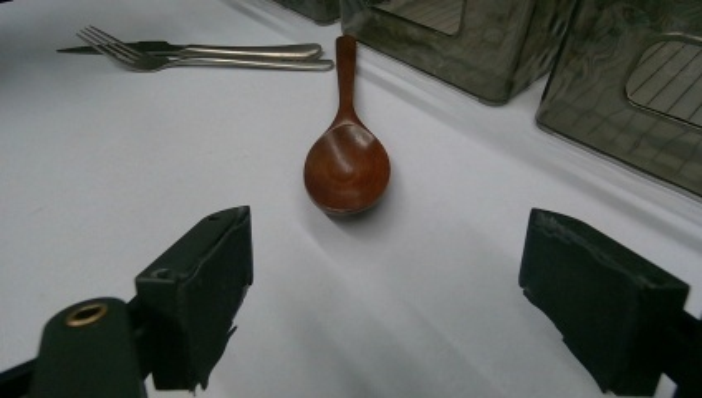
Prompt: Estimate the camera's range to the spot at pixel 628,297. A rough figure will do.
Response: 63 millimeters

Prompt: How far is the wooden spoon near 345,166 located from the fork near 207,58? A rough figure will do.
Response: 174 millimeters

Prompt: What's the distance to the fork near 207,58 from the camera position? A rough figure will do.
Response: 275 millimeters

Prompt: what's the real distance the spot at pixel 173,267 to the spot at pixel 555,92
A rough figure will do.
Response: 192 millimeters

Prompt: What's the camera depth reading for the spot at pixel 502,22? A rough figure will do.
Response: 185 millimeters

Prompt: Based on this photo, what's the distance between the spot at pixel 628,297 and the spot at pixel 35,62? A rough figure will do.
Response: 415 millimeters

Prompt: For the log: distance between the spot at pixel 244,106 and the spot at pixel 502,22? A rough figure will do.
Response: 158 millimeters

